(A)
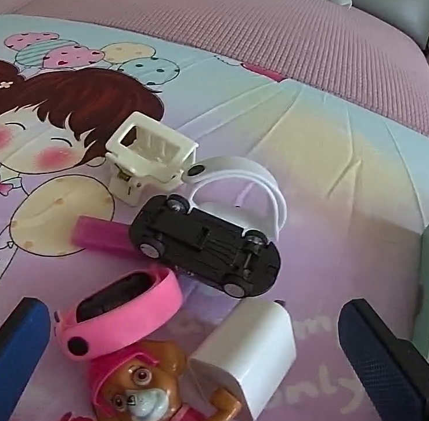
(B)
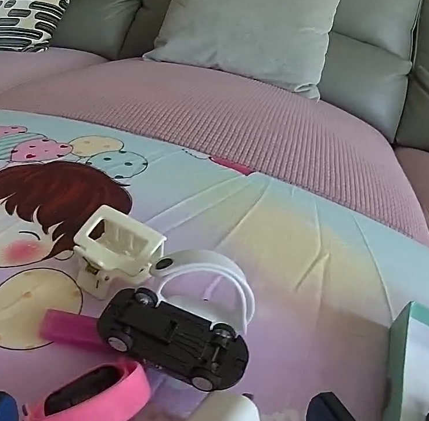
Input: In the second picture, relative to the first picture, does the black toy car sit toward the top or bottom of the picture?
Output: bottom
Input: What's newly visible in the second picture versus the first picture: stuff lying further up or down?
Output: up
